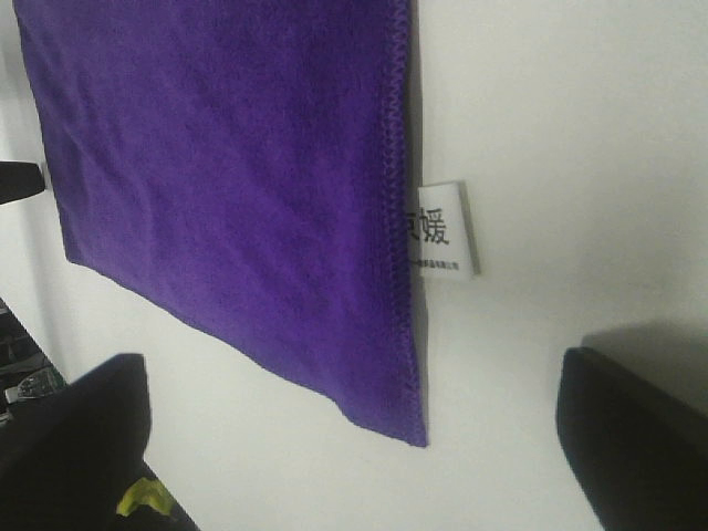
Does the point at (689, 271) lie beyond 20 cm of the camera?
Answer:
No.
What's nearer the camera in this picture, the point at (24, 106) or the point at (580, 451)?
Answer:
The point at (580, 451).
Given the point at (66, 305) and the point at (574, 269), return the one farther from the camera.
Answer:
The point at (66, 305).
